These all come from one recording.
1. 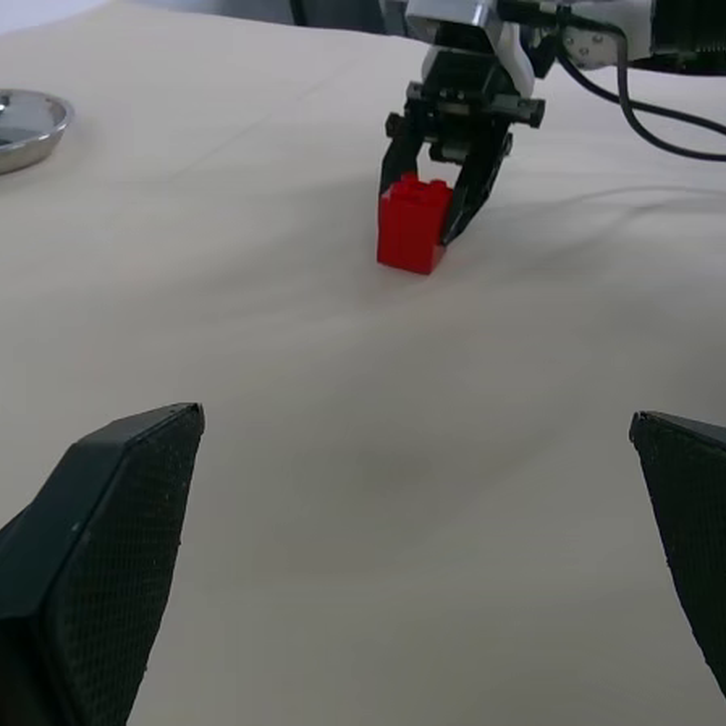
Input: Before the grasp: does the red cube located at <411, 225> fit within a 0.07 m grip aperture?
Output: yes
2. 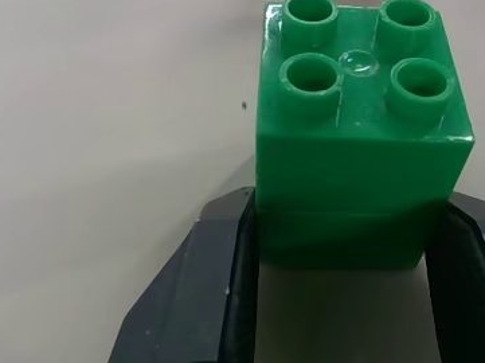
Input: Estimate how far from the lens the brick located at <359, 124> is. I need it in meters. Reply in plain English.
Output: That's 0.080 m.
